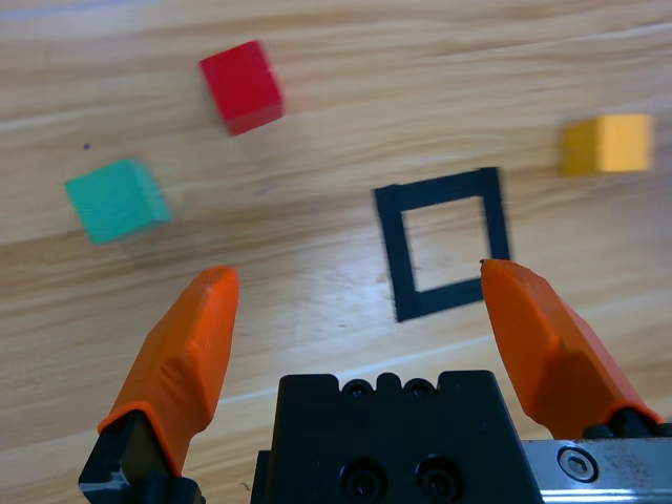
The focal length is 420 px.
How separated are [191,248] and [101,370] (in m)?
0.107

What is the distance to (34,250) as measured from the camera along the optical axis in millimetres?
276

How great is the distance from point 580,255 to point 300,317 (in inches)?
9.09

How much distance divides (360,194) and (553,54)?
18.8 centimetres

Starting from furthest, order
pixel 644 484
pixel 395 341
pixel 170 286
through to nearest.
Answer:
1. pixel 395 341
2. pixel 170 286
3. pixel 644 484

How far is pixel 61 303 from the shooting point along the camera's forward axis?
0.922ft

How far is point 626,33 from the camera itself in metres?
0.324

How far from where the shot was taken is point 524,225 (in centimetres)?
32.5

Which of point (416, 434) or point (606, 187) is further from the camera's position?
point (606, 187)

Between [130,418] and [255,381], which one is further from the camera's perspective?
[255,381]

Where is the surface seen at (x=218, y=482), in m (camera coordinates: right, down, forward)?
(-0.087, 0.170, 0.306)

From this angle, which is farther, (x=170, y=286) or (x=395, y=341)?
(x=395, y=341)

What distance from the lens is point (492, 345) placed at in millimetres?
329

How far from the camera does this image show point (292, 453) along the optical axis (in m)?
0.067

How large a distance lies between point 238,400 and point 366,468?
26.0 cm

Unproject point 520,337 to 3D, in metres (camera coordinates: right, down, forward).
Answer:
(0.050, 0.022, 0.110)

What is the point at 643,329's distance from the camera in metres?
0.347

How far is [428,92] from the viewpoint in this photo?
0.306m

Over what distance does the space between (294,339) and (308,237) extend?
0.076 metres

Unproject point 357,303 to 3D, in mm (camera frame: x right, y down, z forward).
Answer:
(17, 37, 311)

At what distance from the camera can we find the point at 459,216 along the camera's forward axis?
317 millimetres

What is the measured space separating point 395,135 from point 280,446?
0.888 feet

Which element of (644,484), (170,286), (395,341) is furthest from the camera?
(395,341)
